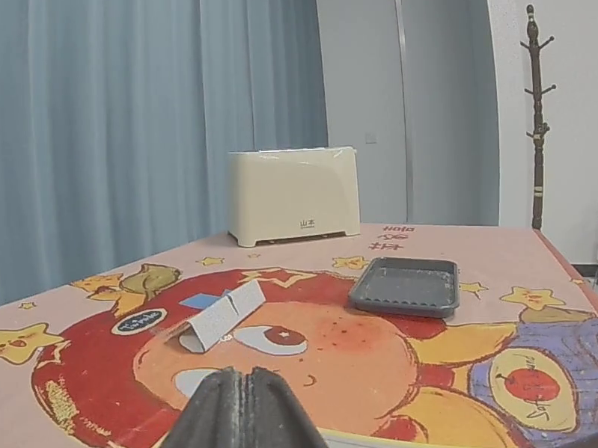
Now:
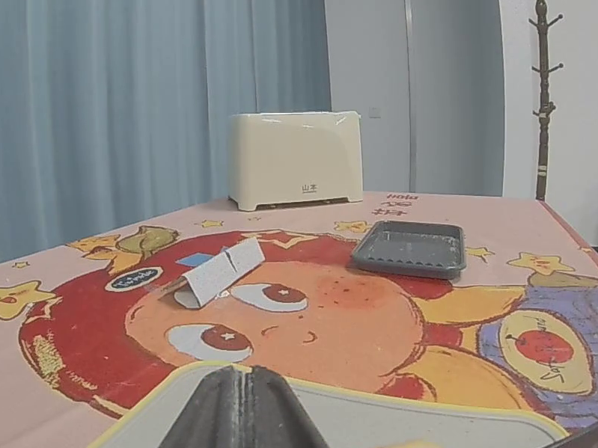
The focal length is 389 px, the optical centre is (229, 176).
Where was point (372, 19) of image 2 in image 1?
[366, 46]
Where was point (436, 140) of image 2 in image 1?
[432, 164]
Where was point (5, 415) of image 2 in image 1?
out of view
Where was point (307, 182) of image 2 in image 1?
[305, 218]
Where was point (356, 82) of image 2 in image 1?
[351, 107]
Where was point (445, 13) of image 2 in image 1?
[438, 38]
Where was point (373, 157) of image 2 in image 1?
[370, 182]
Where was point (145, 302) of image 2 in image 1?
[151, 346]
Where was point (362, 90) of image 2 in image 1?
[358, 115]
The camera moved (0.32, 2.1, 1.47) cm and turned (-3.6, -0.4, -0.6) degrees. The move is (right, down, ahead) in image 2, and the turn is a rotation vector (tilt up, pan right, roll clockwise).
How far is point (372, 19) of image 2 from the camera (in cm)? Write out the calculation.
Match in image 1: (366, 46)
Lens distortion: too large to triangulate
Depth ≈ 265.1 cm
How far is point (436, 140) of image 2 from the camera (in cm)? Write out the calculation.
Match in image 1: (432, 164)
Lens distortion: too large to triangulate
Depth ≈ 251.9 cm
